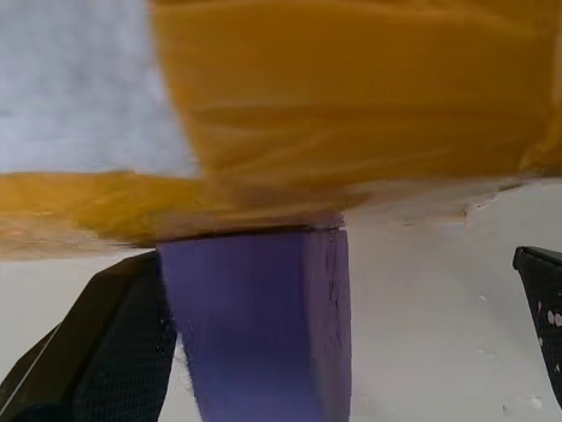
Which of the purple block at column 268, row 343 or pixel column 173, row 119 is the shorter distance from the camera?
pixel column 173, row 119
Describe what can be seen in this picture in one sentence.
A purple block sits over a pale surface between dark gripper fingers, with a blurry orange-brown and white object filling the top of the view.
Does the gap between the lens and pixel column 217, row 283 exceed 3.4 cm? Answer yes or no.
yes
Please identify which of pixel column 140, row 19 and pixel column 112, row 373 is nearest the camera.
pixel column 140, row 19
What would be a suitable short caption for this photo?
A close-up of a purple block beneath a shiny orange-brown and white object.
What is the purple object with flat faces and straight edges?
A purple block
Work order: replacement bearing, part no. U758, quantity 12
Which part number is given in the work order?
U758
